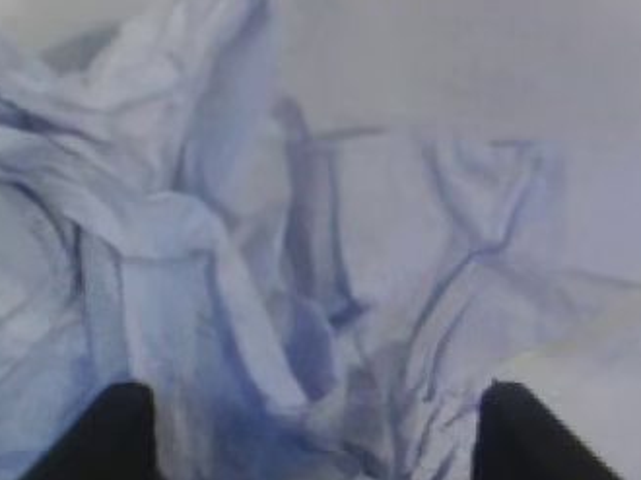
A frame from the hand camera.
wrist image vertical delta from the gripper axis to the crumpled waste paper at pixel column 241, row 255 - up: 2 cm
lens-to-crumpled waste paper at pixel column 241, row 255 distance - 13 cm
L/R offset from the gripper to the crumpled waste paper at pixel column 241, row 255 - left: 1 cm
